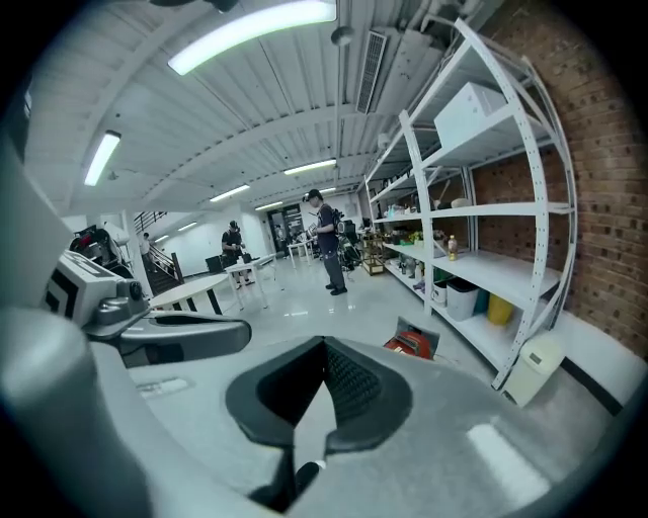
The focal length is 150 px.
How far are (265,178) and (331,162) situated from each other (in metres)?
2.028

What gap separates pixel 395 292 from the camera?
1988 mm

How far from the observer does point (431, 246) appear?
1174 mm

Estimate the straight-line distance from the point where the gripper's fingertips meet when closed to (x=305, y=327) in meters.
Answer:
1.706

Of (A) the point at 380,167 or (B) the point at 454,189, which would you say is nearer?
(B) the point at 454,189

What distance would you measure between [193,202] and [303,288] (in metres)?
4.428

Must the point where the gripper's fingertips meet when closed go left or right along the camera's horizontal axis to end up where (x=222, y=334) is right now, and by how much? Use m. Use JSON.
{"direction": "left", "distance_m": 0.076}

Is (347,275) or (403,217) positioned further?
(347,275)

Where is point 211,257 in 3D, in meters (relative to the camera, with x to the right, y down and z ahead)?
(-4.180, -0.109, 4.888)

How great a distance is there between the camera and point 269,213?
4.996m

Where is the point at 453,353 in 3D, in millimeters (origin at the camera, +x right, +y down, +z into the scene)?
(966, 700, 830)

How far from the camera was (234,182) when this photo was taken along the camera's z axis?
3553 mm

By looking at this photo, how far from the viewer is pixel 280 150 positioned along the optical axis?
8.943ft

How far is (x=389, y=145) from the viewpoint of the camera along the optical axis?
5.762ft

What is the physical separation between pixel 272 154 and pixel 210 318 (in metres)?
3.698

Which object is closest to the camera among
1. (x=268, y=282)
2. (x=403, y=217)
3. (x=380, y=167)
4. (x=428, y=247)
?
(x=428, y=247)

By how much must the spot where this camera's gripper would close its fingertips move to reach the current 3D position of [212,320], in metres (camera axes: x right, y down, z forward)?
(-0.098, 0.003, 0.012)

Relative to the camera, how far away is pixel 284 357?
0.073 m

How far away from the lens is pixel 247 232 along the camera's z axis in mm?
4989

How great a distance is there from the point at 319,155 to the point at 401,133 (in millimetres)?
2693

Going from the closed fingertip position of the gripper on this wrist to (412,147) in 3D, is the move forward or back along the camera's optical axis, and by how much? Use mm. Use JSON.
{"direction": "forward", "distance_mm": 937}

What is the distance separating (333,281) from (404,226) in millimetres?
1745

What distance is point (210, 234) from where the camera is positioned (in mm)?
4848

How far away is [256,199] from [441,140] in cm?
553.7

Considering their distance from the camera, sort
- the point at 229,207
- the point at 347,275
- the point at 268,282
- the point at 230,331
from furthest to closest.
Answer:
the point at 229,207 > the point at 268,282 > the point at 347,275 > the point at 230,331

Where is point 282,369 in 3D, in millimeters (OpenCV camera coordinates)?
(-21, 55, 66)
